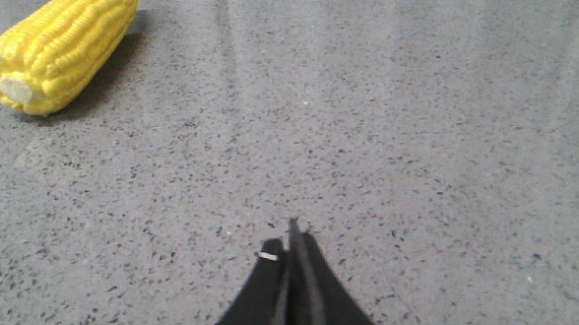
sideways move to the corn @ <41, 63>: left: 13 cm
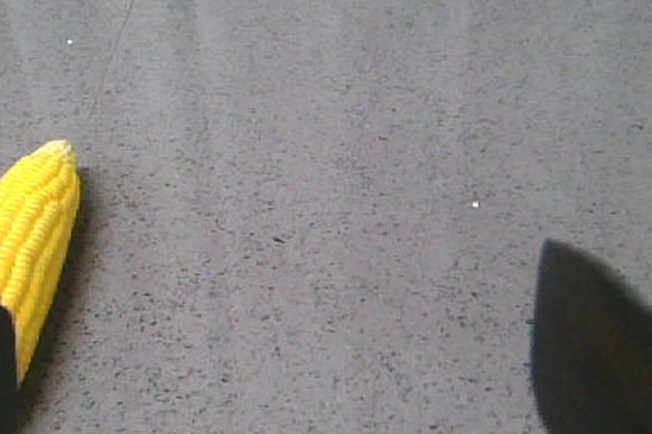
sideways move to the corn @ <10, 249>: left: 12 cm
